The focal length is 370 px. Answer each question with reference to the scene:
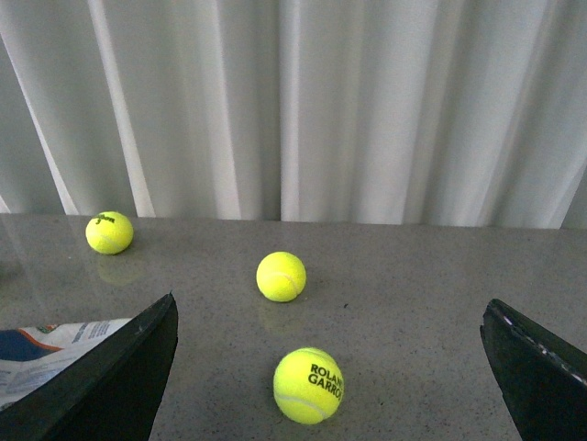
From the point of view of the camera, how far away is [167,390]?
1.265 ft

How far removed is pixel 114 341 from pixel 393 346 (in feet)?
1.36

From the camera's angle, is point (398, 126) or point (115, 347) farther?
point (398, 126)

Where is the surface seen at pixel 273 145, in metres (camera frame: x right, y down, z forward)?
(-0.037, -0.144, 0.665)

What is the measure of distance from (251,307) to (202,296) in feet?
0.25

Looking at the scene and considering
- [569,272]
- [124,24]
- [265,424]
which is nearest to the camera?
[265,424]

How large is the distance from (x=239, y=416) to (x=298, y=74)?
463 mm

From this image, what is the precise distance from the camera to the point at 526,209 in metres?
0.72

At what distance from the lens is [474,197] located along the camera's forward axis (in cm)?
67.1

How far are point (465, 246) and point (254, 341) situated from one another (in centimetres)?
41.3

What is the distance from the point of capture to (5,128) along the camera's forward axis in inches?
25.48

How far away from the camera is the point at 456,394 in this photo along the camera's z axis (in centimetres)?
38.6

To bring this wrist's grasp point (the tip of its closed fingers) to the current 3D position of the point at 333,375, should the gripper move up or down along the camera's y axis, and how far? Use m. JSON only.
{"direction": "down", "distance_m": 0.117}

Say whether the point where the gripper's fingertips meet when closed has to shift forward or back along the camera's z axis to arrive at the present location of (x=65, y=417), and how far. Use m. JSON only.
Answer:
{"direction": "back", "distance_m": 0.041}

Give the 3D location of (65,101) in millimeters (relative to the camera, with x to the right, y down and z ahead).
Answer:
(-386, -209, 612)

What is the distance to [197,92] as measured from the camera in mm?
603

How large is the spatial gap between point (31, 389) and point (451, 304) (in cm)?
50.8

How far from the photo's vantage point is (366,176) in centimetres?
67.4

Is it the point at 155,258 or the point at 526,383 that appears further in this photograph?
the point at 155,258

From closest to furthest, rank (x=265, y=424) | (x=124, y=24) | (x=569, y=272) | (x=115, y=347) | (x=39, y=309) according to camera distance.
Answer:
(x=115, y=347) < (x=265, y=424) < (x=39, y=309) < (x=124, y=24) < (x=569, y=272)

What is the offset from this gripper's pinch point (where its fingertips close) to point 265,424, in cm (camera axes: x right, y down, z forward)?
(-3.6, 17.1, 25.3)

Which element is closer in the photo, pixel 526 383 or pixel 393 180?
pixel 526 383

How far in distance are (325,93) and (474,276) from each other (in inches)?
14.72

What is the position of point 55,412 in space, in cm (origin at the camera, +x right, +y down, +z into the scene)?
(-3.9, 3.1, 5.9)

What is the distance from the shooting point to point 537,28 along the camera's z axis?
20.09 inches

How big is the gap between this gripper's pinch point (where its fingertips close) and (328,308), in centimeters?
41.1

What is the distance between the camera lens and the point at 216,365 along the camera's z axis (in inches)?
16.34
